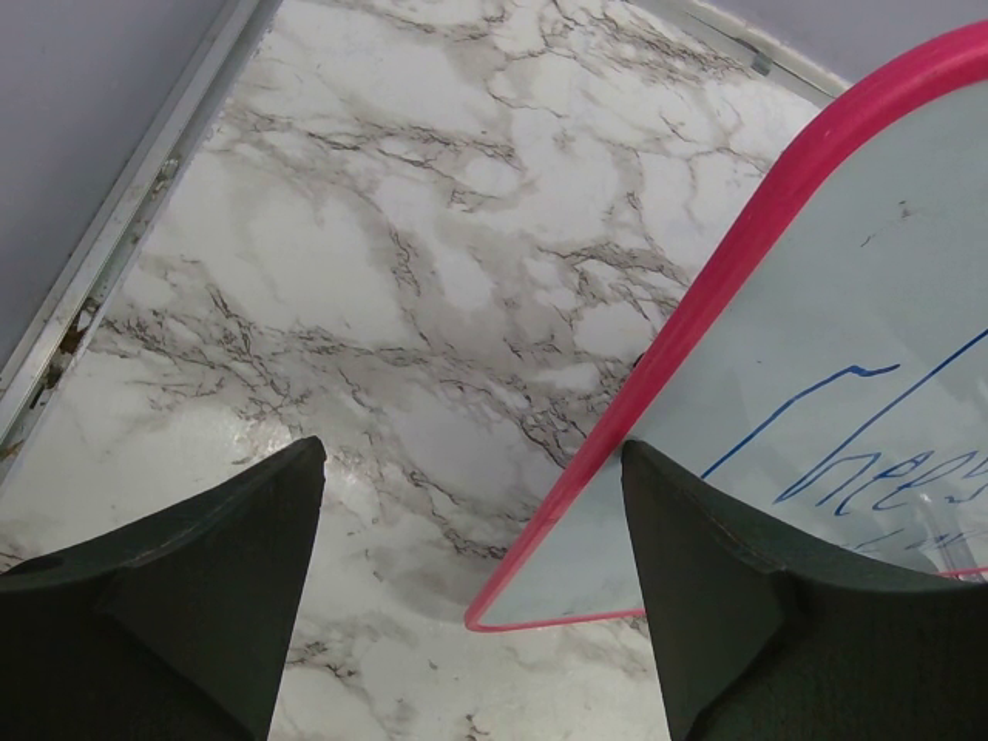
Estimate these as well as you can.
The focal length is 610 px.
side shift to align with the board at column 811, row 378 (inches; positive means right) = +3.0
